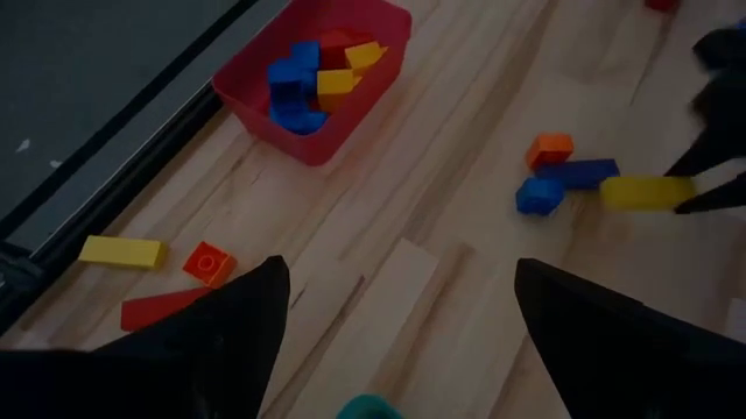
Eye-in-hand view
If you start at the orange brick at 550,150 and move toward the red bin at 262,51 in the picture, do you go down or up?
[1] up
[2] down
[1]
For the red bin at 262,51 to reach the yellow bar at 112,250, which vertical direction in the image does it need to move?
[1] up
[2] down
[2]
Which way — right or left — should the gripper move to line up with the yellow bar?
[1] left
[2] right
[1]
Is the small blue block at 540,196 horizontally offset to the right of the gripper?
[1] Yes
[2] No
[1]
